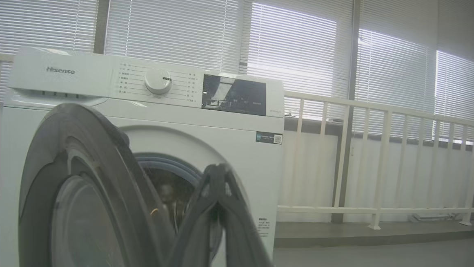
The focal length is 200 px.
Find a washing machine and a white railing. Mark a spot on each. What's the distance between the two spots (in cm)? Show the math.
Washing machine: pixel (188, 117), depth ≈ 44.3 cm
White railing: pixel (376, 209), depth ≈ 154.7 cm
Difference in the image plane ≈ 138.5 cm
Depth difference = 154.7 - 44.3 = 110.4 cm
Distance = sqrt(difference in the image plane^2 + depth difference^2) = sqrt(138.5^2 + 110.4^2) = 177.1 cm
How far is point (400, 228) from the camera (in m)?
1.528
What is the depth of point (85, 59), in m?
0.410
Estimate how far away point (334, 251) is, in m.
1.324
